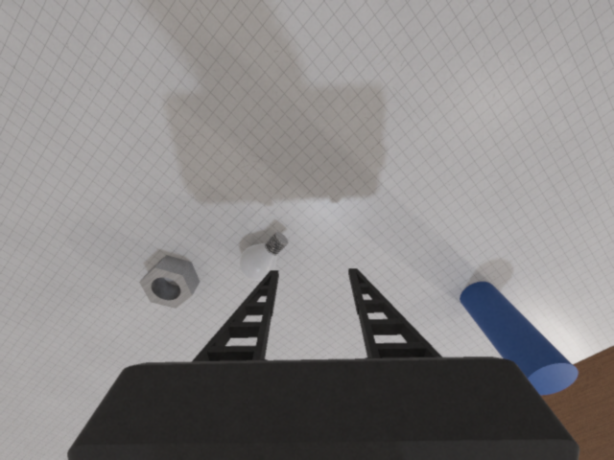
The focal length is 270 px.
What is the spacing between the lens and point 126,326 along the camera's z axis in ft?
0.905

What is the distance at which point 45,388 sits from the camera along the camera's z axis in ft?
1.047

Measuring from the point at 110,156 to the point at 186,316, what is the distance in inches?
6.33

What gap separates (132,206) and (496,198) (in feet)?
0.967

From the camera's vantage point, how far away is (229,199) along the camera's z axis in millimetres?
216

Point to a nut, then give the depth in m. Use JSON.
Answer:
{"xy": [166, 288], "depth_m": 0.245}

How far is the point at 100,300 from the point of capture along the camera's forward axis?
0.260 m

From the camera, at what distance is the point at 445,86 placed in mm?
181

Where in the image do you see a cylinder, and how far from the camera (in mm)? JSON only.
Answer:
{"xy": [517, 338], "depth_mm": 199}

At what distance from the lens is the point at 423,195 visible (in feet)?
0.709

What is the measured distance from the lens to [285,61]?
0.571 feet

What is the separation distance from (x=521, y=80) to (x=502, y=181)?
7.0cm

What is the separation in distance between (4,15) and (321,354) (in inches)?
14.15

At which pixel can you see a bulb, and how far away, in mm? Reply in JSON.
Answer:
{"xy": [262, 257], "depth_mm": 211}

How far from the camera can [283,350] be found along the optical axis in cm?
29.4

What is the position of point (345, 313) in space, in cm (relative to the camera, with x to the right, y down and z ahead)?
(3.9, 8.5, 27.1)

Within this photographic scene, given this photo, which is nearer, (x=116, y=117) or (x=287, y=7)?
(x=287, y=7)

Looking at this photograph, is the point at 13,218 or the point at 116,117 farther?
the point at 13,218

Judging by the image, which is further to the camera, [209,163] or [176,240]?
[176,240]

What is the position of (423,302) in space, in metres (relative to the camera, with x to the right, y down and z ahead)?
(0.115, 0.072, 0.266)
